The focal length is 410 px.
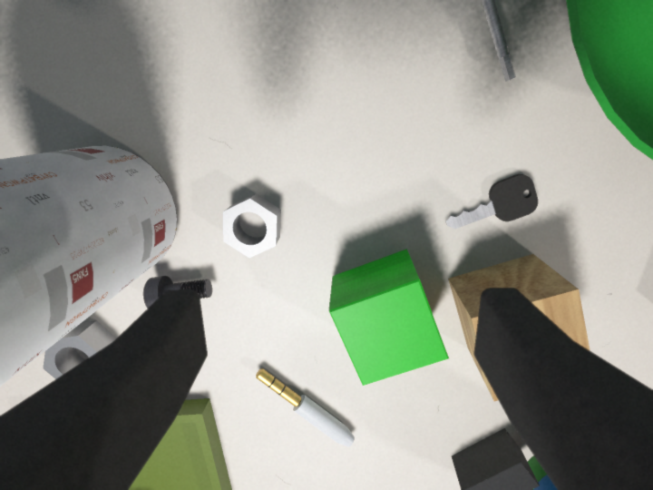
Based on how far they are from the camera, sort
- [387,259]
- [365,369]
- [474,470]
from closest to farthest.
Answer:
1. [365,369]
2. [387,259]
3. [474,470]

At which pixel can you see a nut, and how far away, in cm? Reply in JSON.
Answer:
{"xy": [242, 238], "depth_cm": 20.6}

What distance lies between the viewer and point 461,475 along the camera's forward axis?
235 millimetres

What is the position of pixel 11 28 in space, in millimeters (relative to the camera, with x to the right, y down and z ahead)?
(-144, -99, 189)

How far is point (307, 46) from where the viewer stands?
0.185m

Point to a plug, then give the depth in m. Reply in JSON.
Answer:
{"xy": [309, 410], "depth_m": 0.234}

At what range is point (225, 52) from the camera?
188mm

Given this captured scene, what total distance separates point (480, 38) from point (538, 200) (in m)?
0.080

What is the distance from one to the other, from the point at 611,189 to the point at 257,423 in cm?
23.0

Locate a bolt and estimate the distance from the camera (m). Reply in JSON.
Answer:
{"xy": [166, 283], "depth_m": 0.217}

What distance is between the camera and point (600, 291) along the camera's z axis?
21.3 centimetres

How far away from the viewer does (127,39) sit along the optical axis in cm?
18.8

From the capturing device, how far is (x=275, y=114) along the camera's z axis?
0.195m

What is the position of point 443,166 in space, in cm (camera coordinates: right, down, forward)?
(5.6, -3.8, 19.8)

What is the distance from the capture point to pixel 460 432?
0.245 meters

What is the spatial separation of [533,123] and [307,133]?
0.105 meters

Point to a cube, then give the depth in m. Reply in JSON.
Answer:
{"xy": [384, 318], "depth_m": 0.179}

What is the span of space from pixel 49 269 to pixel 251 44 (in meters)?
0.126

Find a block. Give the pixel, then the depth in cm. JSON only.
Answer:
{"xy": [493, 465], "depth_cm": 22.7}

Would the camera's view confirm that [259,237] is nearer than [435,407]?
Yes

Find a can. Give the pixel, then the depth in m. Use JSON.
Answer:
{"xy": [73, 240], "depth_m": 0.132}

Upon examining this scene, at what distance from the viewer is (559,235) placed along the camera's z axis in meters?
0.205

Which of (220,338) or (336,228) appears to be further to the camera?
(220,338)
